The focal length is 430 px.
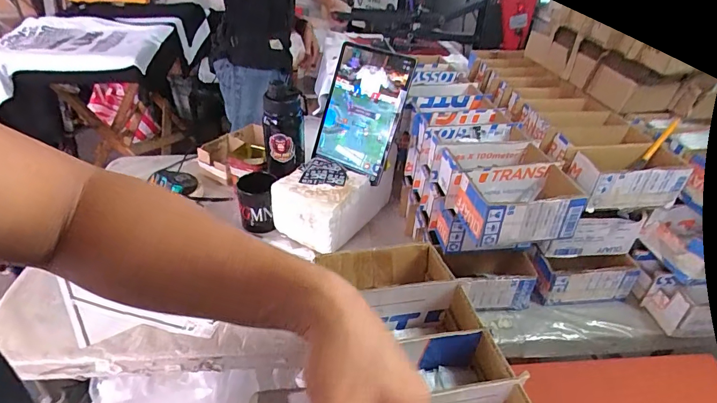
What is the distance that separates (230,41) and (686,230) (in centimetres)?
140.1

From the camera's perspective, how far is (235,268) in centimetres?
29.6

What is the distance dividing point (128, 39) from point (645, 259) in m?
1.96

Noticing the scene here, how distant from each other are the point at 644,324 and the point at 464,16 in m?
1.22

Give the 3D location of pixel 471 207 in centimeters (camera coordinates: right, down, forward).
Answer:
(15.7, 0.8, 59.5)

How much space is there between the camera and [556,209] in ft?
1.93

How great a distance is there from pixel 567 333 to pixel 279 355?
453mm

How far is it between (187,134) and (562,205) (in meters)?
2.33

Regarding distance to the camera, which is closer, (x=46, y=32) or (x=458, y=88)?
(x=458, y=88)

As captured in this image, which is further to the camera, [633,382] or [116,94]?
[116,94]

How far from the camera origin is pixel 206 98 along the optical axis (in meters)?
2.35

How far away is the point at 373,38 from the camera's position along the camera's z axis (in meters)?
1.68

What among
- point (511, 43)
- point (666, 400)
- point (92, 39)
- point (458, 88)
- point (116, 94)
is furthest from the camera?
point (116, 94)

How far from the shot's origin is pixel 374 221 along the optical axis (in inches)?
36.78

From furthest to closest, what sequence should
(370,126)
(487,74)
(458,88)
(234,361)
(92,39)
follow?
(92,39)
(487,74)
(458,88)
(370,126)
(234,361)

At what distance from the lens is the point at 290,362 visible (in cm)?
63.4

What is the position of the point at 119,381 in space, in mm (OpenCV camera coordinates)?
(-389, 294, 697)

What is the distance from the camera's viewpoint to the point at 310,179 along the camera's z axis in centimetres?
82.1

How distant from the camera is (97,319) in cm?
68.5

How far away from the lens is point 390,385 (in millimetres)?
253

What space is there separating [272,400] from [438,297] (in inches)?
8.15

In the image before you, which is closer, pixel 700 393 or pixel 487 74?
pixel 700 393

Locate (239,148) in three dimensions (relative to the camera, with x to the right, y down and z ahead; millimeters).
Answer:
(-278, -124, 997)
